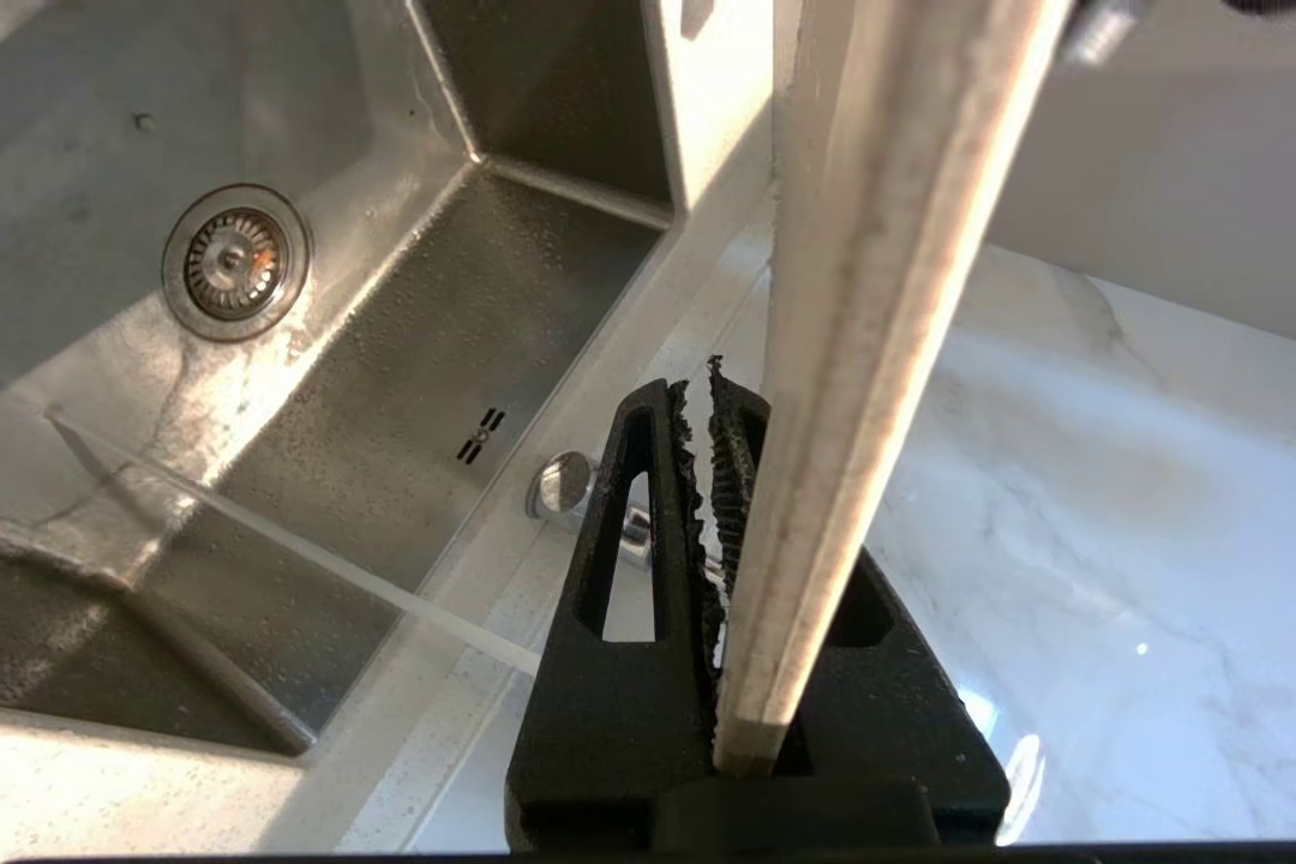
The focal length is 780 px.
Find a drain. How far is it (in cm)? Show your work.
Position in the image: (237, 247)
Edges: (236, 186), (236, 340)
Size in the image = 340 − 186 = 154 px
Real size ≈ 11.1 cm
Depth = focal length × real size / size in the image = 780 × 11.1 / 154 = 56.2 cm
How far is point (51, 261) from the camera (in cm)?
44.3
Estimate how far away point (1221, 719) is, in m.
0.523
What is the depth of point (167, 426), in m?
0.553
